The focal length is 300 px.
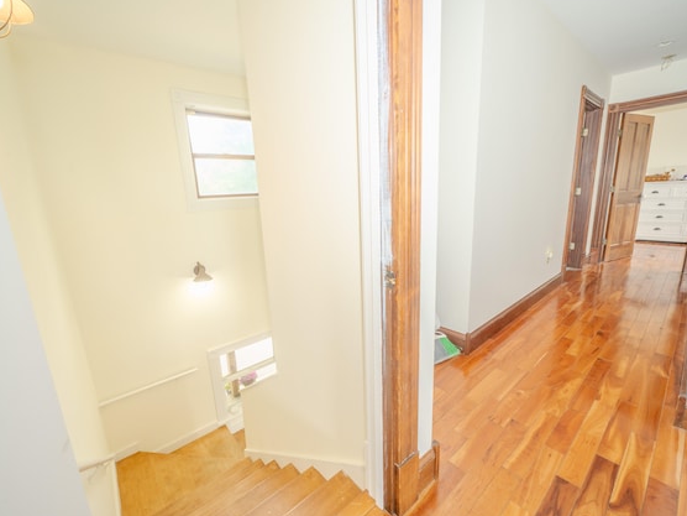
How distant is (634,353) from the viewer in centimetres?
215

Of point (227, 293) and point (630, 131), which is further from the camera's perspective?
point (630, 131)

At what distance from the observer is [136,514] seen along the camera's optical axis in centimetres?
224

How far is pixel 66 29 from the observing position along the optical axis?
2.12m

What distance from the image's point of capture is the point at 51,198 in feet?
7.69

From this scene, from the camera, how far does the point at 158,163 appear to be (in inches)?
112

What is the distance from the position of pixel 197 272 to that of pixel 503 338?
2.94m

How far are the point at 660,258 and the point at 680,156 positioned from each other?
2.43 m

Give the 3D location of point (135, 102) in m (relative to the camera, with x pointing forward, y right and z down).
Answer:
(2.66, -1.88, -1.40)

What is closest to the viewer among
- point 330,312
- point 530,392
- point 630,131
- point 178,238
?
point 330,312

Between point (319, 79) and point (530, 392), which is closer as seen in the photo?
point (319, 79)

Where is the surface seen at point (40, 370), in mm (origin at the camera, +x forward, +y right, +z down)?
(523, -545, 202)

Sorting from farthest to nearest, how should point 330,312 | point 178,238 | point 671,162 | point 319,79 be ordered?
point 671,162 > point 178,238 > point 330,312 > point 319,79

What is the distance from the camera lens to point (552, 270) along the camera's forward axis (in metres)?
3.32

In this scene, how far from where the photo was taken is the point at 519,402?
171cm

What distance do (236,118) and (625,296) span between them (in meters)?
4.53

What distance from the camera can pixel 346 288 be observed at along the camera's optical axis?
1115 mm

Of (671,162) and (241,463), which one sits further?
(671,162)

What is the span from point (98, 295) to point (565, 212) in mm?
4697

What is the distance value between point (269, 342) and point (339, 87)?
3.87 meters

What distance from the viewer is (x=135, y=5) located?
1.92 m

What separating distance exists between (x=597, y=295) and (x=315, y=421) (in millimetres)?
3290

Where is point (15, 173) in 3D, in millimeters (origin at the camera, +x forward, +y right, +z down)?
(1514, -1712, -436)
